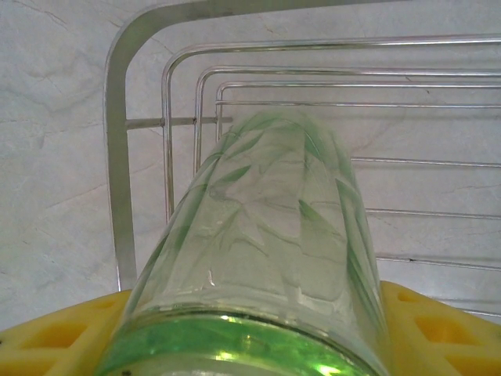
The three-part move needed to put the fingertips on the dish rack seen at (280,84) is 2.1 cm to the right, 4.7 cm up and 13.5 cm forward.
